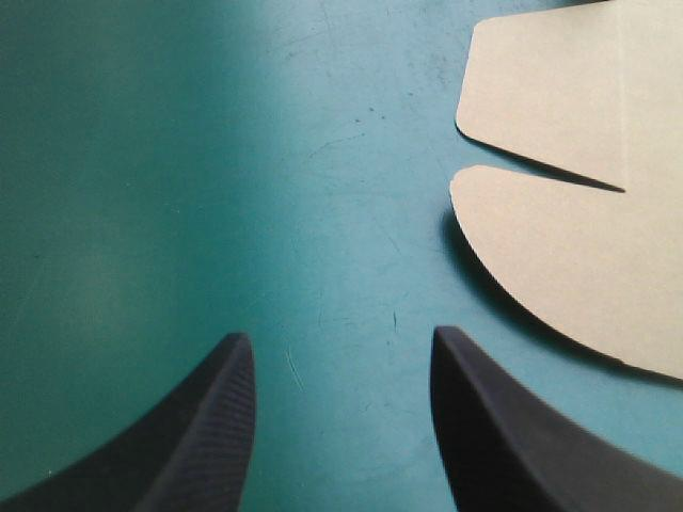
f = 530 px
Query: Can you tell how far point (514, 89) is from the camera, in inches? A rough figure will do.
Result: It's roughly 14 inches from the lens.
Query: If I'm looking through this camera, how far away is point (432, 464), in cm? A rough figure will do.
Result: Depth: 22 centimetres.
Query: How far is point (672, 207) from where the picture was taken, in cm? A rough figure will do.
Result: Around 29 centimetres.
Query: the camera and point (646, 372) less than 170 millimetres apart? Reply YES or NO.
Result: NO.
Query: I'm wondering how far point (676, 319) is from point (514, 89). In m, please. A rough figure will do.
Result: They're about 0.17 metres apart.
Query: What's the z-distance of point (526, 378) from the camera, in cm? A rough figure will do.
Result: Roughly 24 centimetres from the viewpoint.
